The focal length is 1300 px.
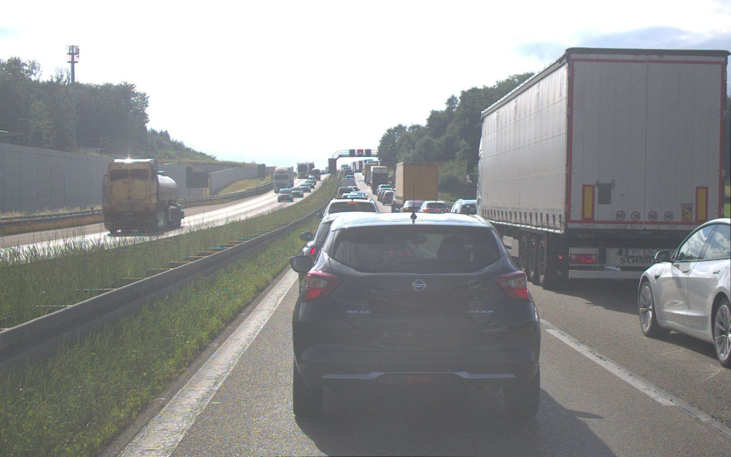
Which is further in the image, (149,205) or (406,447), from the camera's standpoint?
(149,205)

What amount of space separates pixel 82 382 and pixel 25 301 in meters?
1.00

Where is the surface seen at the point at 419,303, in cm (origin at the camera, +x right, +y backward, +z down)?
(37, -866, 52)

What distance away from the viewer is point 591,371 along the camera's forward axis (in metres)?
12.0

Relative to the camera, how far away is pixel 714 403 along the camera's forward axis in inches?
405

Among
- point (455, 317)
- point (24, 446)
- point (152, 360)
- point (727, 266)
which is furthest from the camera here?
point (727, 266)

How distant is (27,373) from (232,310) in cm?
849

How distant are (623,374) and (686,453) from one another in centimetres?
373

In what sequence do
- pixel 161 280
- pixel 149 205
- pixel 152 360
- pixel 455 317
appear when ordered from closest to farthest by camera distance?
pixel 455 317 < pixel 152 360 < pixel 161 280 < pixel 149 205

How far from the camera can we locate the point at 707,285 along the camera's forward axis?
519 inches

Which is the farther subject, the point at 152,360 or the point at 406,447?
the point at 152,360

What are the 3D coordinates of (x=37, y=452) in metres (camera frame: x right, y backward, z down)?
(-1.75, -7.01, 1.22)

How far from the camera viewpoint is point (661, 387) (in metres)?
11.1

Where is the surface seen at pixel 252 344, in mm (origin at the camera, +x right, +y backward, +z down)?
(-1207, -14217, 1304)

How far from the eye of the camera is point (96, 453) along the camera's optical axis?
7.82m

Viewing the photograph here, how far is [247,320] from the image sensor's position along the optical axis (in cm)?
1716

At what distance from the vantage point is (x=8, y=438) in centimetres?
693

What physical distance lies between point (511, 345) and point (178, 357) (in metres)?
4.76

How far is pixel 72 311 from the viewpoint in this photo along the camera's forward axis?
32.7ft

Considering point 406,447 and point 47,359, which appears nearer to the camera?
point 406,447

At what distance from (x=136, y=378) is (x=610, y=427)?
144 inches

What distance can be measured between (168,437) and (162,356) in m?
2.71

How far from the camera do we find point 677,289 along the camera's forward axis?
1438 cm
